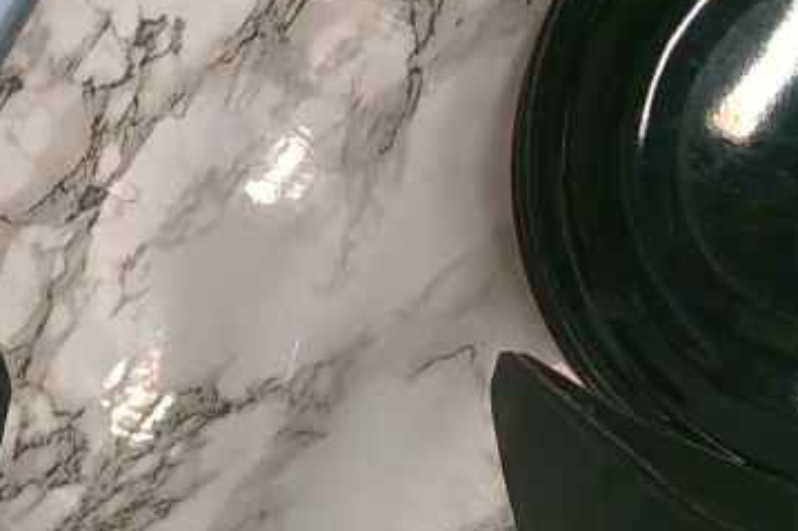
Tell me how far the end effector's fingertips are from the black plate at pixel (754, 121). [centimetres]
12.5
